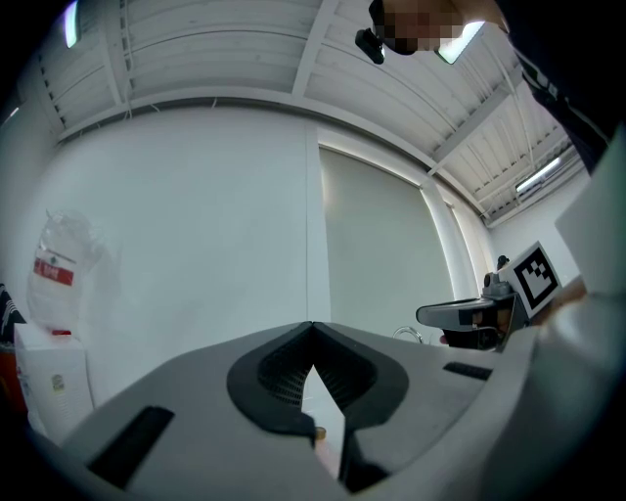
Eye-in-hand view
(1) nearer the camera? point <334, 254> or point <425, 250>
1: point <334, 254>
2: point <425, 250>
Solution: 1
(2) how much deeper in the frame is point <382, 306> than point <305, 302>
1: 302 mm
2: 118 mm
3: 189 mm
Solution: 1
(3) Which one's nearer, point <188, 182> or point <326, 212>?
1: point <326, 212>
2: point <188, 182>
Solution: 2
(4) What is the distance between the camera and point <288, 202>?
1: 7268 mm
2: 3319 mm
3: 692 mm
4: 1516 mm
Solution: 3
(5) Please determine how far apart point <288, 202> and point <334, 254> are.
1: 1055 mm
2: 1719 mm
3: 647 mm
4: 397 mm
Solution: 4
(6) Estimate, in the real 3D scene, the distance from point <188, 182> to point <425, 250>.
1: 894 mm
2: 3925 mm
3: 1873 mm
Solution: 3
